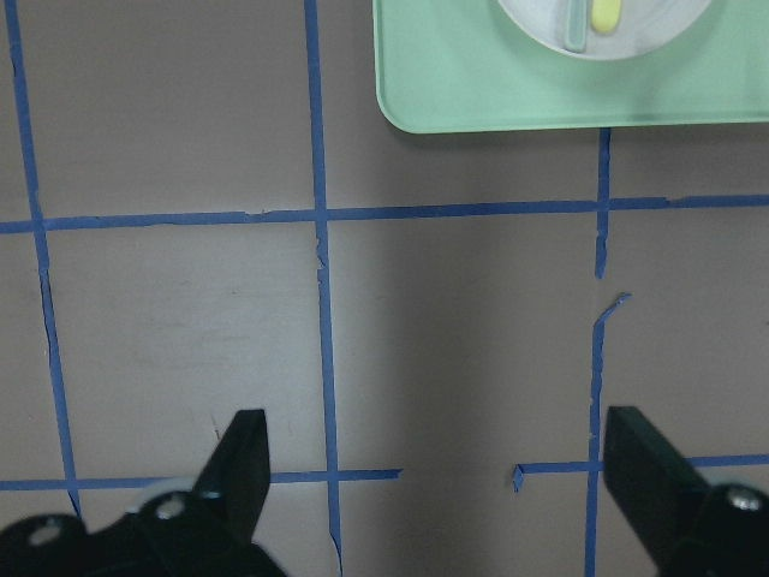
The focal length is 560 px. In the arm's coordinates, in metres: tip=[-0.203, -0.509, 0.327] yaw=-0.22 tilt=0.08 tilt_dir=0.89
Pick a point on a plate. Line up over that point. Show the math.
Plate: at (650, 23)
Going straight down, the gripper lands at: (403, 278)
Offset right in the image ≈ 0.204 m
Offset up in the image ≈ 0.206 m
Image right, in the arm's axes = (cos(yaw), sin(yaw)) = (cos(-0.22), sin(-0.22)) = (0.976, -0.218)
Image up, in the arm's axes = (-sin(yaw), cos(yaw)) = (0.218, 0.976)
Move = offset right × image right + offset up × image up = 0.204 × (0.976, -0.218) + 0.206 × (0.218, 0.976) = (0.244, 0.157) m
New position = tip + move = (-0.203, -0.509) + (0.244, 0.157) = (0.041, -0.352) m
Distance to move = √(0.244² + 0.157²) = 0.290 m
Lined up already (within 0.02 m)? 0.290 ≥ 0.02, so no
